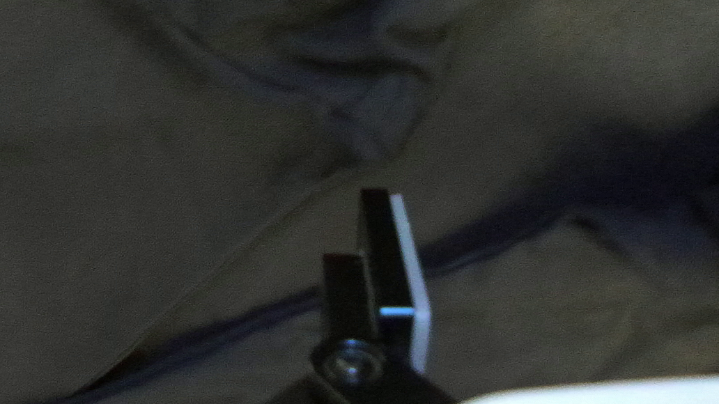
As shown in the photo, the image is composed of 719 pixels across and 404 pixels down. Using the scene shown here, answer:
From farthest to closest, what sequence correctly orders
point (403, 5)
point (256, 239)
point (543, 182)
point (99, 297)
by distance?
point (99, 297) → point (256, 239) → point (543, 182) → point (403, 5)

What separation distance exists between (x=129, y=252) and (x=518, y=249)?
11.5cm

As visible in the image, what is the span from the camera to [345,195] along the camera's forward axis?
206 mm

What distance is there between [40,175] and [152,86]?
0.052 meters

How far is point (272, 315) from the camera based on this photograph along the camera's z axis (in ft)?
0.767

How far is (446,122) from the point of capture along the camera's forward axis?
18.9 cm

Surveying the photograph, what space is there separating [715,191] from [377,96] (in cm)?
8.5

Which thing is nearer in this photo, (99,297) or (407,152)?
(407,152)

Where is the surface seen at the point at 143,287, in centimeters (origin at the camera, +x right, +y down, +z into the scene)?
(-6.8, 2.7, 23.1)

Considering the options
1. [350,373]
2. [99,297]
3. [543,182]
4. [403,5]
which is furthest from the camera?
[99,297]

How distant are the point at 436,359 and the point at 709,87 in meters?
0.107

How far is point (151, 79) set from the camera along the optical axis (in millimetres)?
191

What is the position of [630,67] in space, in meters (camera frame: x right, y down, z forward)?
(0.059, -0.029, 0.173)

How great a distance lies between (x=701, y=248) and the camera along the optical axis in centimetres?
19.1

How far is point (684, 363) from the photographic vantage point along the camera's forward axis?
0.704 ft

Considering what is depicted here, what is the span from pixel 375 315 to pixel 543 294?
11.0cm

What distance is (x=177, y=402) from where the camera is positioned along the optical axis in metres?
0.251

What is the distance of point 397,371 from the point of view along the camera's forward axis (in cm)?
10.1

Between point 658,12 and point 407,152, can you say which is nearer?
point 658,12

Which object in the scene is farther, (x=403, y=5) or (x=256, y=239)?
(x=256, y=239)

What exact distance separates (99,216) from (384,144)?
0.327 feet

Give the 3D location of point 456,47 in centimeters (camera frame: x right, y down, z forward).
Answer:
(2.2, -3.6, 17.8)

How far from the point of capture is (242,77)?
0.171 metres
